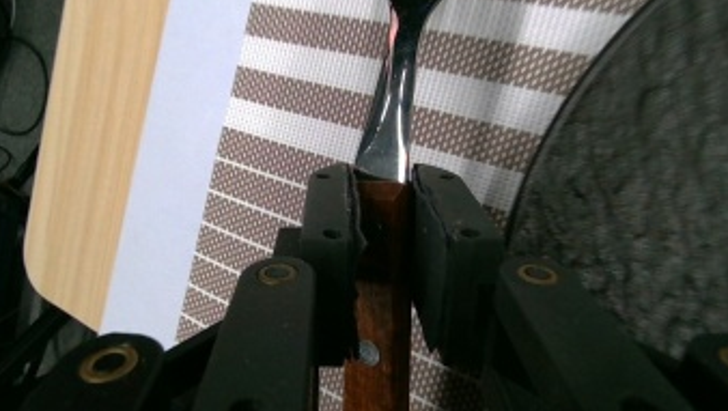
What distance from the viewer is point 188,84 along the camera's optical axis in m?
0.175

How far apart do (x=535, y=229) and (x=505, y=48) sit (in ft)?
0.177

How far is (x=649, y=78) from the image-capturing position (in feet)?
0.327

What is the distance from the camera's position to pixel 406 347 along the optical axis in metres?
0.103

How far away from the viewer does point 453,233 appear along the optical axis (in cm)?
8.1

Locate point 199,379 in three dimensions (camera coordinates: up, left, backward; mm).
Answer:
(-26, 25, -69)

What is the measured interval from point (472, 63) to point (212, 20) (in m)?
0.098

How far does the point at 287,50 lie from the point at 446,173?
0.082 metres

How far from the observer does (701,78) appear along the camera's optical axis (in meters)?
0.098

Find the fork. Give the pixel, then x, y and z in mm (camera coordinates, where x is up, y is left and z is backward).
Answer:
(399, 108), at (21, -8, -103)

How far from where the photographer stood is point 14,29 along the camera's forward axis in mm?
1218

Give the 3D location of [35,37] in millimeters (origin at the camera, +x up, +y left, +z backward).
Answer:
(440, 859, -1184)

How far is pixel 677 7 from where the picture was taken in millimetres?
96

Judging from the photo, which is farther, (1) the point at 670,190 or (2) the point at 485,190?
(2) the point at 485,190

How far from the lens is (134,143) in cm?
21.3

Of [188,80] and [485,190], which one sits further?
[188,80]

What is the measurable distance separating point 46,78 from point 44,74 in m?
0.014

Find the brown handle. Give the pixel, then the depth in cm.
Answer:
(380, 302), 9.9 cm

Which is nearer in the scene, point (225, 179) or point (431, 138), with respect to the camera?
point (431, 138)
